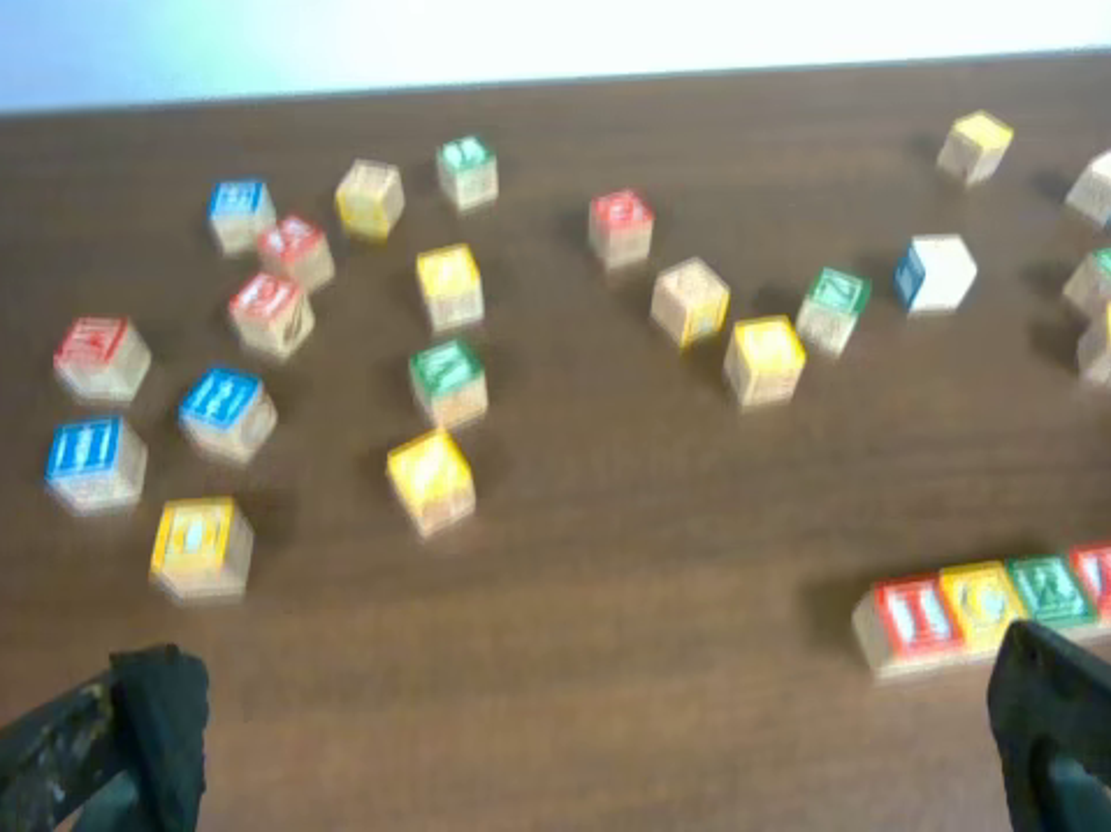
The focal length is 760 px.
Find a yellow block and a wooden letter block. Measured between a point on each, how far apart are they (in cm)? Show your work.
Yellow block: pixel (982, 599), depth ≈ 31.8 cm
Wooden letter block: pixel (96, 460), depth ≈ 34.7 cm
Offset across the image ≈ 39.9 cm
Depth offset = 34.7 - 31.8 = 2.9 cm
Total distance = √(offset across the image² + depth offset²) = √(39.9² + 2.9²) = 40.0 cm
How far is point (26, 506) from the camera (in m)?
0.368
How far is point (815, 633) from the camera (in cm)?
33.8
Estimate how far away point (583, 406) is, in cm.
41.0
